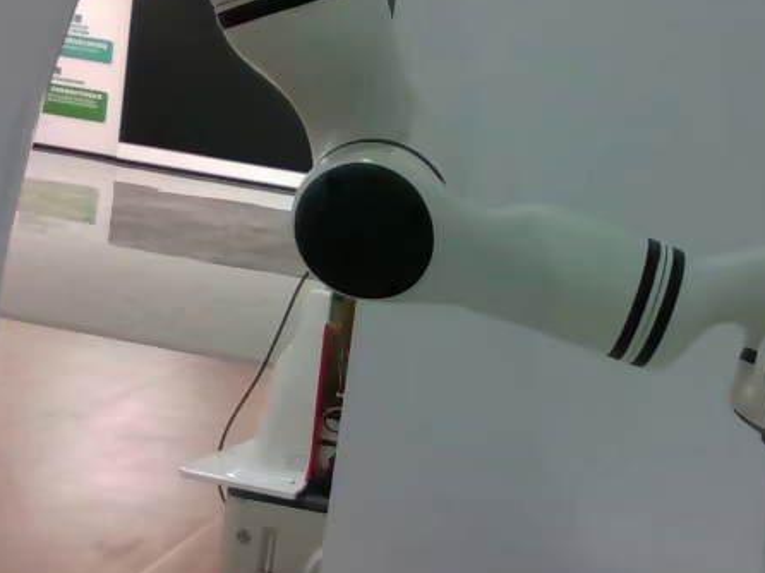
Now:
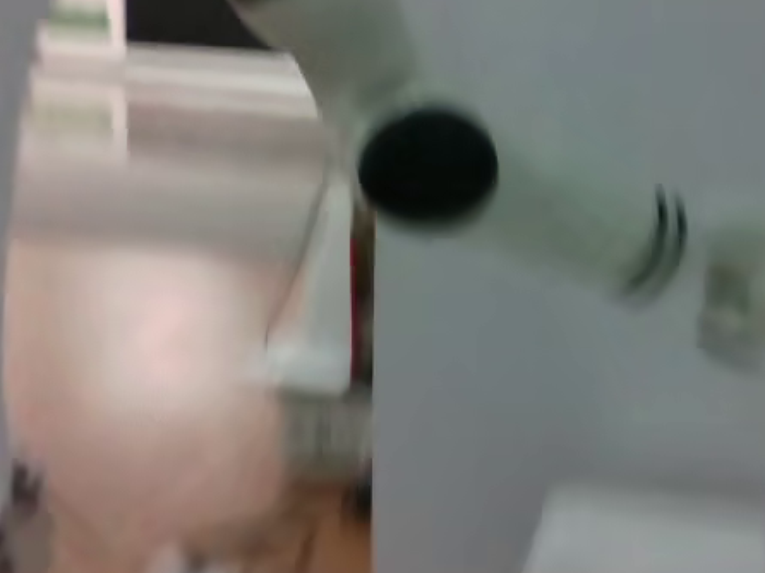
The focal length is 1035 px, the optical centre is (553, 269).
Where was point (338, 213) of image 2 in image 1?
[314, 308]
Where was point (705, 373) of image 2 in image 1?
[672, 481]
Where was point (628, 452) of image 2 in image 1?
[587, 557]
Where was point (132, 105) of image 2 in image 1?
[120, 197]
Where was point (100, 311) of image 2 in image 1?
[56, 395]
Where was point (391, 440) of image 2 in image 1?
[346, 524]
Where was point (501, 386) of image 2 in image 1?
[465, 477]
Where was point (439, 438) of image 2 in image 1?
[396, 527]
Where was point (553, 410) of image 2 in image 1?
[514, 507]
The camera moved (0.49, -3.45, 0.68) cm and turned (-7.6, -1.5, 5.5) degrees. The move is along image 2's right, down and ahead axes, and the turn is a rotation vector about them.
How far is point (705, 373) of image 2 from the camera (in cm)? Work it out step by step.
Match in image 1: (672, 481)
Lens distortion: small
Without the rotation = (672, 481) rotated by (7.6, 1.5, -5.5) degrees = (710, 328)
Disparity in y = 328 - 373 = -45 px
Pixels from centre = 328 - 269 = 59 px
Depth = (focal length × move down - pixels from centre × move ahead) / disparity = (1035 × (-3.45) - 59 × 0.68) / (-45) = (-3570.75 - 40.12) / (-45) = -3610.87 / (-45) = 80.2 cm
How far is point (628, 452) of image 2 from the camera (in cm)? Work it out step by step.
Match in image 1: (587, 557)
Lens distortion: small
Without the rotation = (587, 557) rotated by (7.6, 1.5, -5.5) degrees = (633, 408)
Disparity in y = 408 - 452 = -44 px
Pixels from centre = 408 - 269 = 139 px
Depth = (focal length × move down - pixels from centre × move ahead) / disparity = (1035 × (-3.45) - 139 × 0.68) / (-44) = (-3570.75 - 94.52) / (-44) = -3665.27 / (-44) = 83.3 cm
